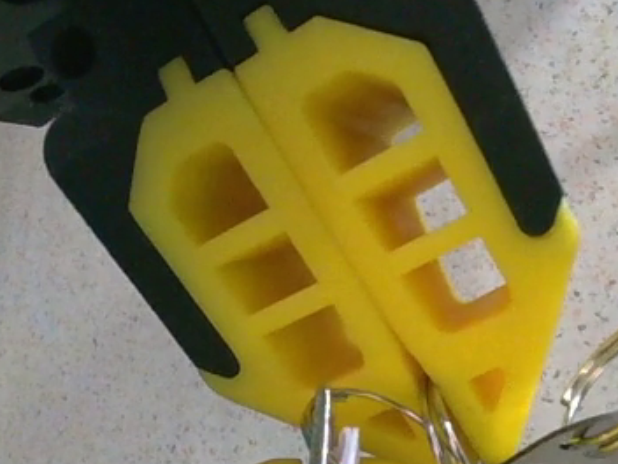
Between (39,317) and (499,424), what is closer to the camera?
(499,424)

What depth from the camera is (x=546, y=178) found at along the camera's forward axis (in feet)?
0.240

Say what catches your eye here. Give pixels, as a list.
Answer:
- flat metal strip [582,463]

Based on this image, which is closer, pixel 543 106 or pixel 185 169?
pixel 185 169

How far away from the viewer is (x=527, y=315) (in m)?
0.079

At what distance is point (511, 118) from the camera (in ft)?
0.234

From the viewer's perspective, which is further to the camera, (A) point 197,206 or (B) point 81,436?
(B) point 81,436

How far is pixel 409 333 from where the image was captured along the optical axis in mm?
82

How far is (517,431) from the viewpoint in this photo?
0.086m

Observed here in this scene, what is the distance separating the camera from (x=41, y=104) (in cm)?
10.8

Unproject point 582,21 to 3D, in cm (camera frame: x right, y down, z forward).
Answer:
(13.6, -10.4, 33.8)

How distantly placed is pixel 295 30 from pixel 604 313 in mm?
255

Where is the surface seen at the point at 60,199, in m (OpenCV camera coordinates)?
(-0.212, -0.028, 0.587)

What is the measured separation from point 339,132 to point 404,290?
0.065ft

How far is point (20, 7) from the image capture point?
0.081 m

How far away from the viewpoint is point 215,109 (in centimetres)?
7.6

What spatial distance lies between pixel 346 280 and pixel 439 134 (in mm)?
20
